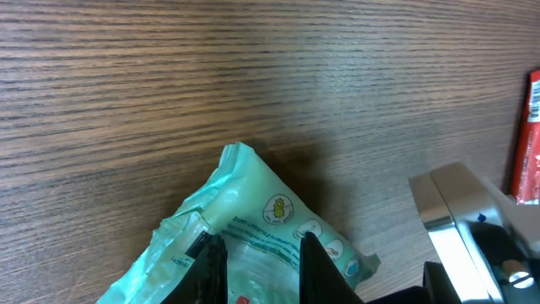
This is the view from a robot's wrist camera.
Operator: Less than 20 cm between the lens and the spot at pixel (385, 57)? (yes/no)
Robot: Yes
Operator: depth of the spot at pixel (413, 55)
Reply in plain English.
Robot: Seen from the camera, the spot at pixel (413, 55) lies at a depth of 15.2 cm.
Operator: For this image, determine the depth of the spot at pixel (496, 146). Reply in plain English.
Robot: In this image, the depth of the spot at pixel (496, 146) is roughly 22.4 cm.
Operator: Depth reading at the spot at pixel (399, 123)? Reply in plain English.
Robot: The camera sees the spot at pixel (399, 123) at a depth of 16.3 cm.
